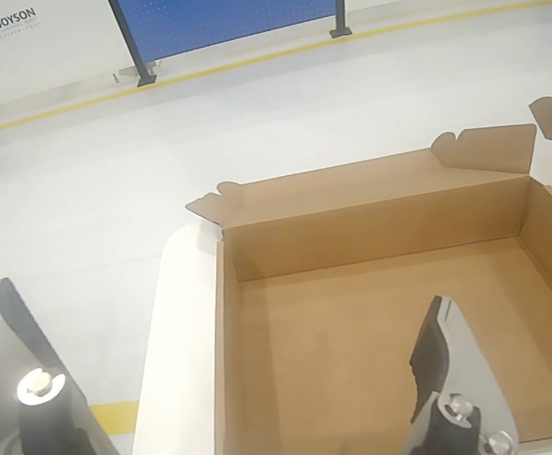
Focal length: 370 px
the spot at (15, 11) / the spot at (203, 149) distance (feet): 6.3
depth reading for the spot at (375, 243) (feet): 1.3
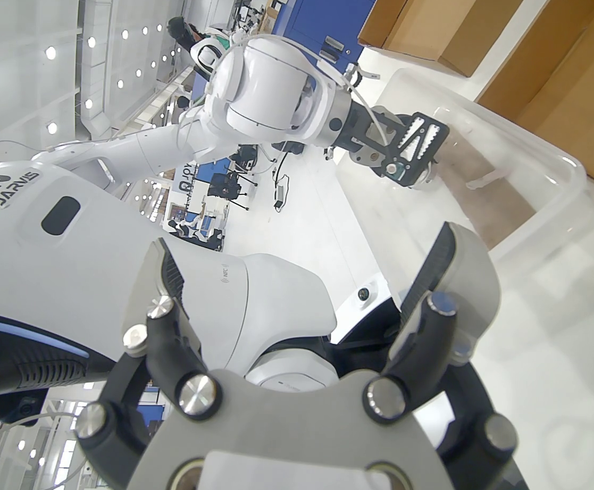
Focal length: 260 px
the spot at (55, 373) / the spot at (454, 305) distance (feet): 1.3
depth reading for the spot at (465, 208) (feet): 1.1
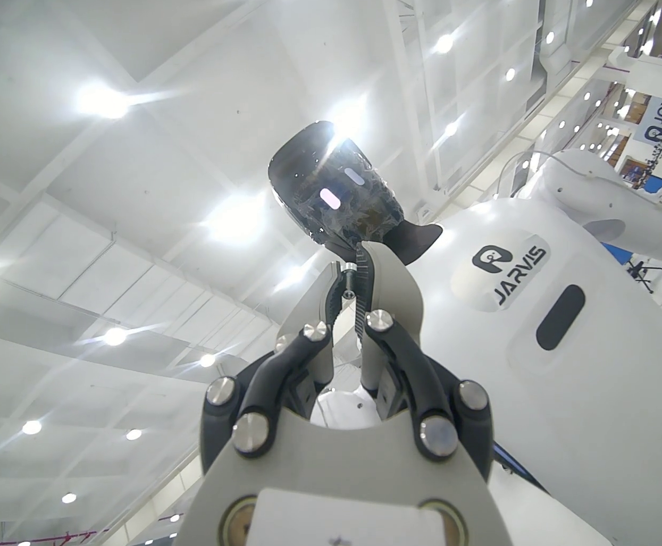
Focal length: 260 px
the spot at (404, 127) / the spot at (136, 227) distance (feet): 12.3
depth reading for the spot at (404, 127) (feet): 11.4
